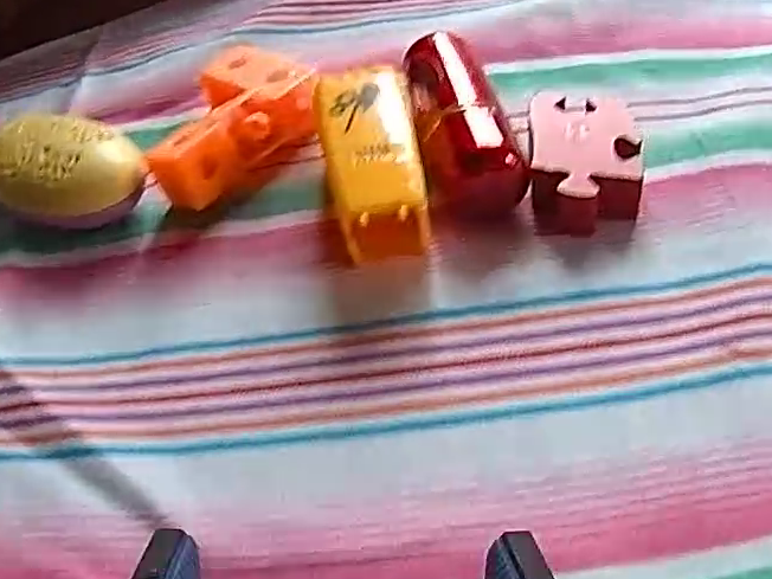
Which direction, left or right, must x grow across the image so that the orange block located at [239, 126] gets a smaller x than the yellow block located at [375, 167]?
right
Compared with panning right, does panning the camera left carry more or less chance of the orange block located at [239, 126] blocking the middle of the view?
more
